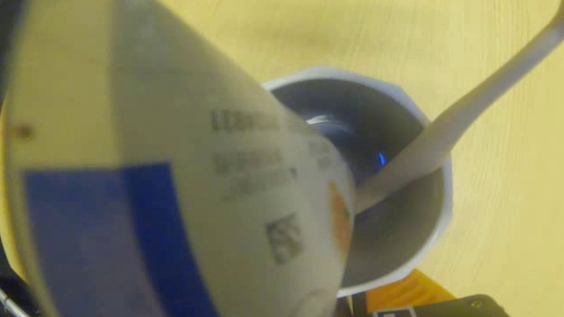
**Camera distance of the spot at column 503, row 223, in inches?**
Around 7 inches.

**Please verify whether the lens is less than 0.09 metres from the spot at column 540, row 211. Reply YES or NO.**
NO

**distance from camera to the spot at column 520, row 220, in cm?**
17 centimetres.

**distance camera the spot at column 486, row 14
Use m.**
Looks like 0.18 metres.

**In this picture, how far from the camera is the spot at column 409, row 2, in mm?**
190 millimetres or so.

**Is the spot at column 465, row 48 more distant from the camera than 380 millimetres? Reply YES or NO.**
NO

